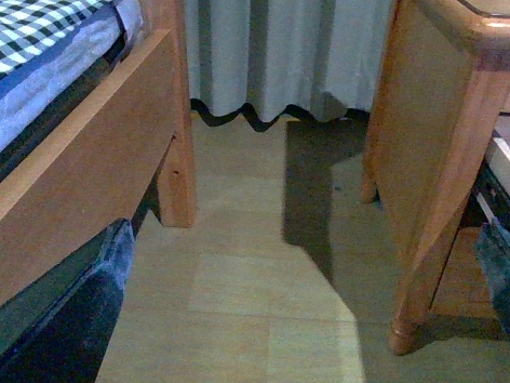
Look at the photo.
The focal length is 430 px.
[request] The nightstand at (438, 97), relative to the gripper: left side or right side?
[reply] right
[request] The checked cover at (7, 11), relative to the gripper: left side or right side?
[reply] left
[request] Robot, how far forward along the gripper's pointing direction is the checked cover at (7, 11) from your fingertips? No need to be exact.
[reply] approx. 27 cm
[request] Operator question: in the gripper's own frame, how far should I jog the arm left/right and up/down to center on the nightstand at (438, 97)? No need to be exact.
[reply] right by 18 cm / down by 12 cm
